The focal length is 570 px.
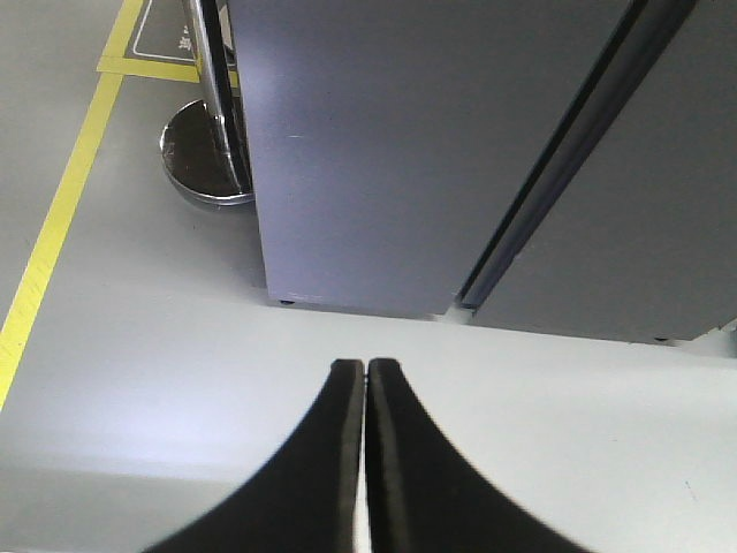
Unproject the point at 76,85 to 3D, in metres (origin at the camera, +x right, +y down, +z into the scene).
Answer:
(-0.744, -0.436, 1.446)

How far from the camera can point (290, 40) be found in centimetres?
59.6

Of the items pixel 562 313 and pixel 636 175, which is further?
pixel 562 313

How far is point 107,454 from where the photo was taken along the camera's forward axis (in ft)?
3.368

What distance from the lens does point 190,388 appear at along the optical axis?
1091mm

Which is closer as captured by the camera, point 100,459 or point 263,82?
point 263,82

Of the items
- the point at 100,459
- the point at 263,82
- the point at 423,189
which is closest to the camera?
the point at 263,82

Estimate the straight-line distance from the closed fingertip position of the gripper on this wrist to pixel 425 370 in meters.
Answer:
1.054

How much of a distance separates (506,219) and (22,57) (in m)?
1.338

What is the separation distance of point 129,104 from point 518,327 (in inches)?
42.26

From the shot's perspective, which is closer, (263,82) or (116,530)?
(263,82)

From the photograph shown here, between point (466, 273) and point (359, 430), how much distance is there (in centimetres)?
93.4

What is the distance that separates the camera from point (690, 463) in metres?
1.115

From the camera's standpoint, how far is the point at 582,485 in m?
1.073

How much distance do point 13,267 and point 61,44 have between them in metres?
0.665

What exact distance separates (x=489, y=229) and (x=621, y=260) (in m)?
0.238

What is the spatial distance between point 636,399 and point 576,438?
161 mm

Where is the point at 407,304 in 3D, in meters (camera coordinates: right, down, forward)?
(0.070, 0.091, 1.135)

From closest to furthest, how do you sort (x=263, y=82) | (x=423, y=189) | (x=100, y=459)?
(x=263, y=82)
(x=423, y=189)
(x=100, y=459)

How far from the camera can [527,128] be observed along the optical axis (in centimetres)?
69.2

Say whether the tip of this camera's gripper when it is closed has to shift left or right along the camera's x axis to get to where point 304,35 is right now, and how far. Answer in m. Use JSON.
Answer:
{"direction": "left", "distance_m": 0.070}

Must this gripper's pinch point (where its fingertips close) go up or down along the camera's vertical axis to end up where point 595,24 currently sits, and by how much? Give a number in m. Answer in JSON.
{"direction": "up", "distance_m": 0.259}

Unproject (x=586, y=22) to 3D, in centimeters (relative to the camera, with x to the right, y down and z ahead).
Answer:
(20.9, -23.0, 56.2)

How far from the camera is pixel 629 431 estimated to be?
1133 millimetres

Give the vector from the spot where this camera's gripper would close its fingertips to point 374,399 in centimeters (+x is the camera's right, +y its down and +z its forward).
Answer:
(0.0, -0.6, -2.1)

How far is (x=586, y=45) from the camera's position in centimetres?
58.6

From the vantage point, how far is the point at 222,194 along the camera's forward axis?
4.162 feet
